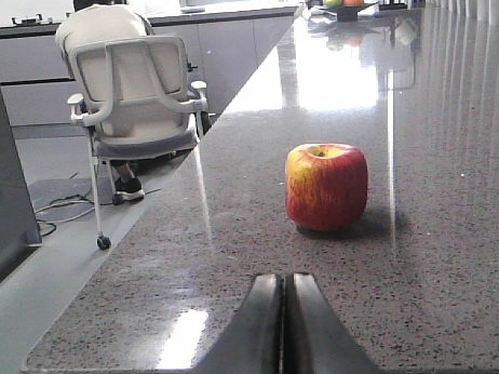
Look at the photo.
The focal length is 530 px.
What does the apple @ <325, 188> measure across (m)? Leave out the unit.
0.062
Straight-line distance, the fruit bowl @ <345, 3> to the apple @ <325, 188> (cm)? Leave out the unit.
198.3
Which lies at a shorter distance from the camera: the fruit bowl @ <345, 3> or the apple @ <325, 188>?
apple
